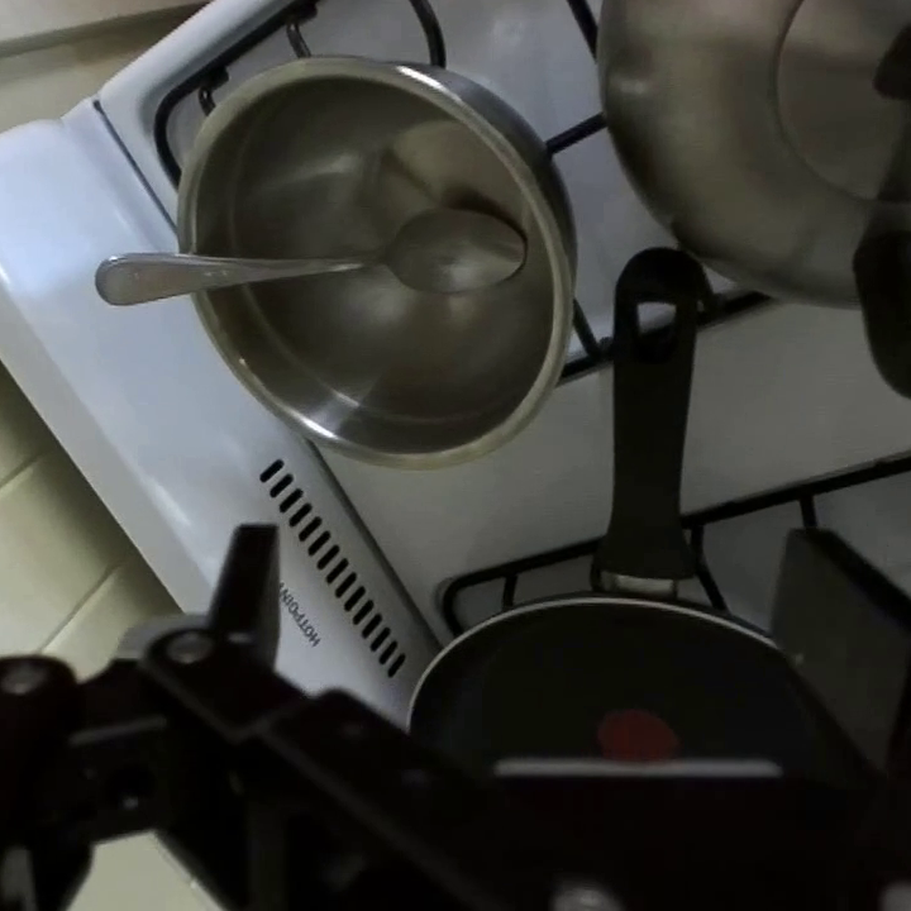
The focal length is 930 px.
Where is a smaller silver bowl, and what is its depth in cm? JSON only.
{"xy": [405, 418], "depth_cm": 41.7}
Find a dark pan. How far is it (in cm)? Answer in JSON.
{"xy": [543, 669], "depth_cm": 52.0}
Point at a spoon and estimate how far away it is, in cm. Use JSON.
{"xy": [461, 251], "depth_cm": 43.0}
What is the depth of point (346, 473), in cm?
56.4
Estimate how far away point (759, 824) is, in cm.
8.9
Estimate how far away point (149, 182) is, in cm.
50.4
